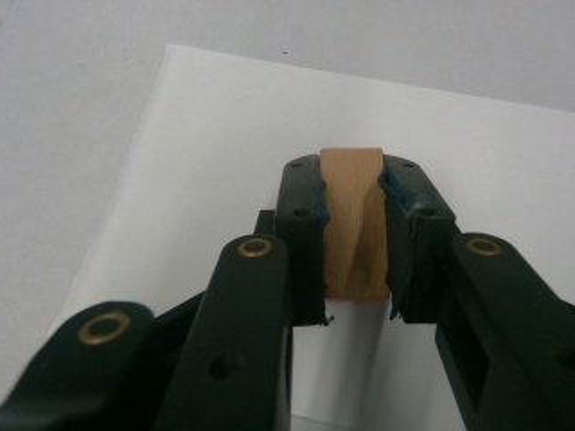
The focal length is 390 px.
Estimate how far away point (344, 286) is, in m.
0.097
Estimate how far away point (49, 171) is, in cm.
12.0
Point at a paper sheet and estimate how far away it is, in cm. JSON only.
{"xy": [530, 166], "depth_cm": 11.5}
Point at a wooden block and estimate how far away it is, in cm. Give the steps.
Position in the image: (351, 166)
Opposite edges: (350, 150), (357, 299)
Span in pixels = √((357 − 350)² + (299 − 150)²) = 149 px
Actual span ≈ 3.9 cm
Distance from the camera = focal length × actual span / span in pixels = 390 × 3.9 / 149 = 10.2 cm
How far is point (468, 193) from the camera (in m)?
0.114
